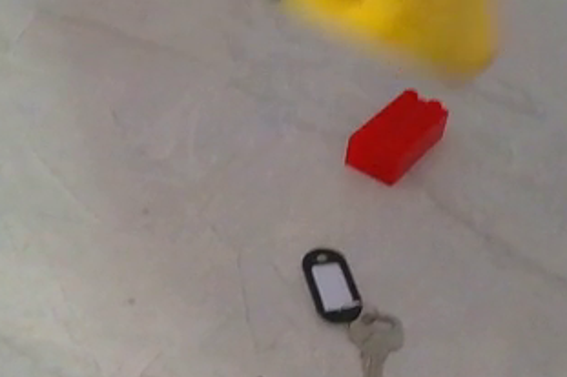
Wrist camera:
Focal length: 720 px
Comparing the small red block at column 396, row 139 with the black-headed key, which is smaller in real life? the black-headed key
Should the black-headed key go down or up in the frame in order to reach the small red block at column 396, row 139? up
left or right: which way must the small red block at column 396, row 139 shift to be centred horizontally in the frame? left
